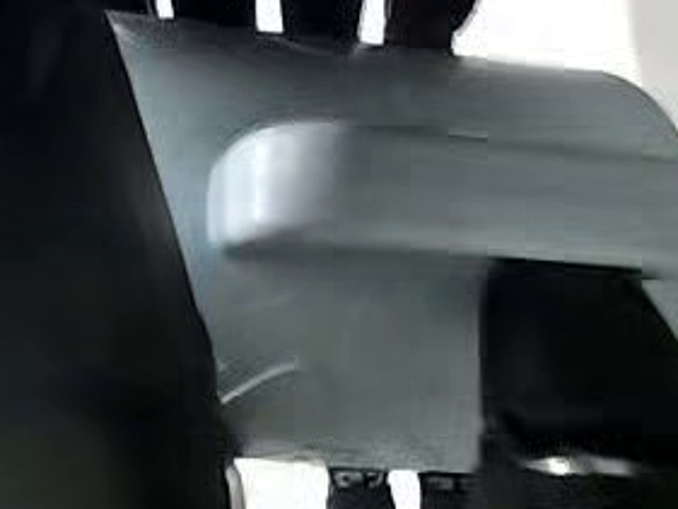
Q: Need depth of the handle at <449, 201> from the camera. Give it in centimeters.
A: 6.9
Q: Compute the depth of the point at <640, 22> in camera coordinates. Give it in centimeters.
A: 24.2
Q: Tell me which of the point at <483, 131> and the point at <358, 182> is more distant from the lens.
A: point at <483, 131>
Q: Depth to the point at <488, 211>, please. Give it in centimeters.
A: 7.2
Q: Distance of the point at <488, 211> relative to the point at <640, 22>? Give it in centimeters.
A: 20.3
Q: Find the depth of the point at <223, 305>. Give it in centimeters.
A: 6.9
